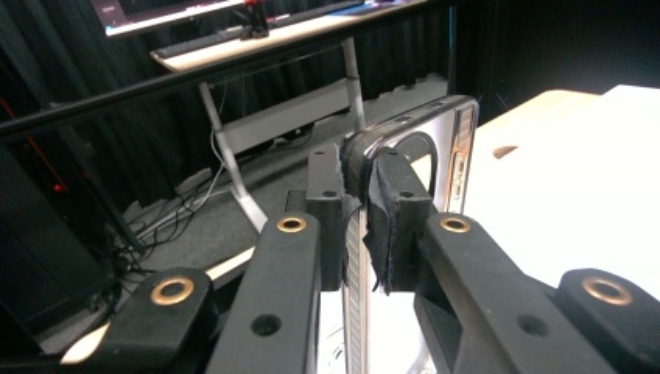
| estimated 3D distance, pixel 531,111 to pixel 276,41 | 78 cm |
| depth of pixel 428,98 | 230 cm |
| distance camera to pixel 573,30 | 116 cm |
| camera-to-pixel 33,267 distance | 104 cm |
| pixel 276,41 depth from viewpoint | 105 cm |
